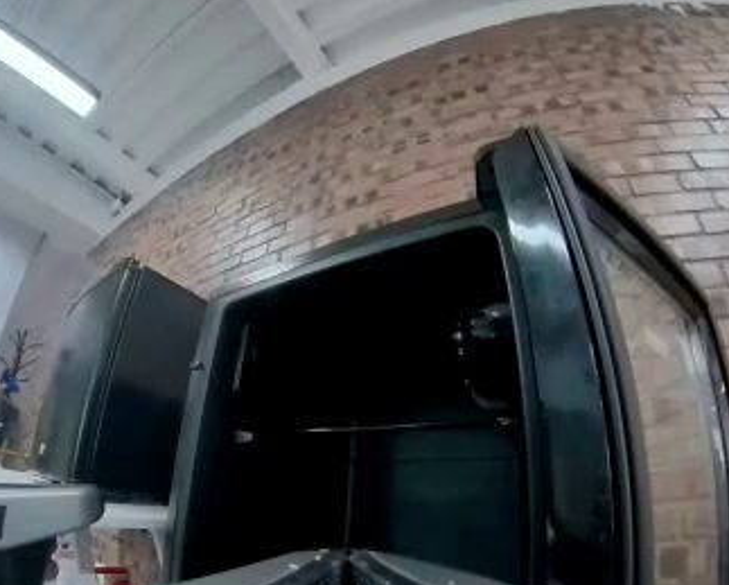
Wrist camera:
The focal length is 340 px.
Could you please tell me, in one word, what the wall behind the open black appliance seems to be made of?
Brick
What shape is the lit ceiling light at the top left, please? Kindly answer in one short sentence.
The ceiling light is a long, narrow rectangle.
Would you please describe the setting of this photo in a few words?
Indoors, under a white ceiling
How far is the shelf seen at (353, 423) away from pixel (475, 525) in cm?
26.5 centimetres.
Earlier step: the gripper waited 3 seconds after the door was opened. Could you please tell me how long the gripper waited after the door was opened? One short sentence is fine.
The gripper waited 3 seconds.
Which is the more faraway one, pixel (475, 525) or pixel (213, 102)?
Pixel (213, 102).
